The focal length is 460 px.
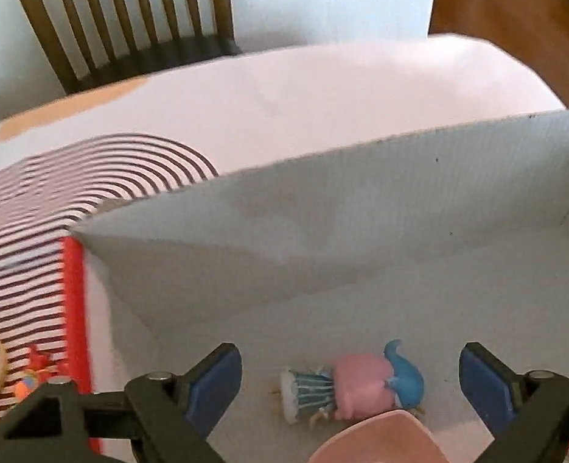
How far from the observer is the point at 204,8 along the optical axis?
3.102 feet

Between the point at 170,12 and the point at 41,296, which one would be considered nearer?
the point at 41,296

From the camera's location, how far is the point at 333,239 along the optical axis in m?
0.22

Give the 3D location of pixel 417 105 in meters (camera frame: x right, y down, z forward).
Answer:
(0.103, -0.100, 0.340)

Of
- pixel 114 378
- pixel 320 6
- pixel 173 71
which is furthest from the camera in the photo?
pixel 320 6

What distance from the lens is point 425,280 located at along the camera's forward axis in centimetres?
25.9

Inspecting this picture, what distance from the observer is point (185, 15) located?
95.5cm

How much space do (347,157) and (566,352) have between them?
0.18 metres

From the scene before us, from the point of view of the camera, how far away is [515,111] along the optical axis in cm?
33.1

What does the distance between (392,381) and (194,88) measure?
0.941 feet

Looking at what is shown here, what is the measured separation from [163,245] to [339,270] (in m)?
0.10

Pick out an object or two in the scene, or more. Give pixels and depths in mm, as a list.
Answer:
- desk (332,80): 363 mm
- cardboard box (477,178): 210 mm

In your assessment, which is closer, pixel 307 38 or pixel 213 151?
pixel 213 151

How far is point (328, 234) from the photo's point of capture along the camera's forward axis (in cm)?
21.8

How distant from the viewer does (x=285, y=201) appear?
0.19 metres

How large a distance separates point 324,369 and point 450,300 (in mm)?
86

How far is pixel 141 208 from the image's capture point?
17.2cm

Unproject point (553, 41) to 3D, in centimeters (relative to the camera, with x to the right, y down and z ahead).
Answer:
(115.2, -85.7, 163.0)
